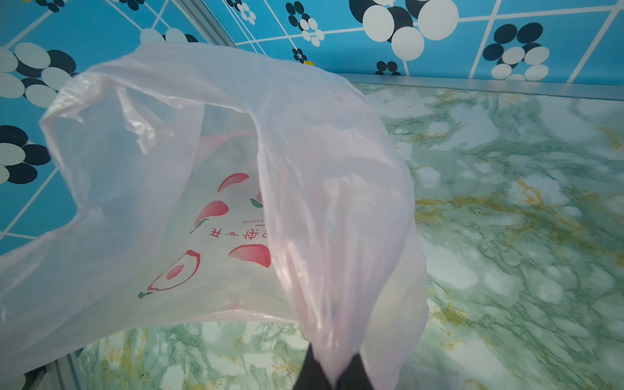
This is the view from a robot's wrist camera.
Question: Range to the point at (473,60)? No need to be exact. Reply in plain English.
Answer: It's about 335 millimetres away.

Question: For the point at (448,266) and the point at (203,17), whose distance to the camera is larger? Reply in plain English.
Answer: The point at (203,17), by depth.

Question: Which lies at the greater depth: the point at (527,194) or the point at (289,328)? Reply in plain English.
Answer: The point at (289,328) lies farther out.

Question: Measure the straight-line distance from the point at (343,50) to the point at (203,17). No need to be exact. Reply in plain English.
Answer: Estimated: 355 millimetres.

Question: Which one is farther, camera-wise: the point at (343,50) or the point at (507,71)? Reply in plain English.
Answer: The farther one is the point at (343,50).

